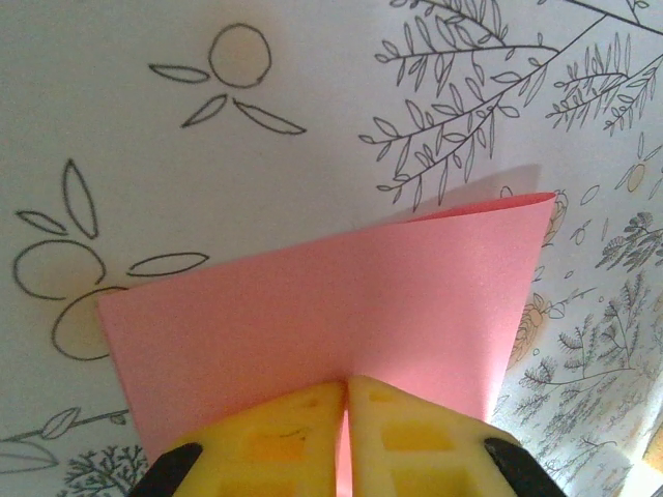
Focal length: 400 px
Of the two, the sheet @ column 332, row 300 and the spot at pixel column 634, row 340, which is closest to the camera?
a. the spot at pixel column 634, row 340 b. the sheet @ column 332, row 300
b. the sheet @ column 332, row 300
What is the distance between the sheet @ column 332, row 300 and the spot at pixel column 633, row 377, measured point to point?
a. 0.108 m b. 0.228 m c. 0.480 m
b. 0.228 m
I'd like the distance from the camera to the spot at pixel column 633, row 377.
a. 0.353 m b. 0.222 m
b. 0.222 m
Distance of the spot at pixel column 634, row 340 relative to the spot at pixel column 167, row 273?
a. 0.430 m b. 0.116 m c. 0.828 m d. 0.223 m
d. 0.223 m
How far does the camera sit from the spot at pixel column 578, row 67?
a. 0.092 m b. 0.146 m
a. 0.092 m
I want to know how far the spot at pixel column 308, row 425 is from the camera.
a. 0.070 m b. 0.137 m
a. 0.070 m
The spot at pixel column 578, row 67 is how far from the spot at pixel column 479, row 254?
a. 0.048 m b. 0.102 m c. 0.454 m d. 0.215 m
a. 0.048 m
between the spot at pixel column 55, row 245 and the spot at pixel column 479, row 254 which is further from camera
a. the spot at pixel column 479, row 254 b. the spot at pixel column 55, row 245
a. the spot at pixel column 479, row 254
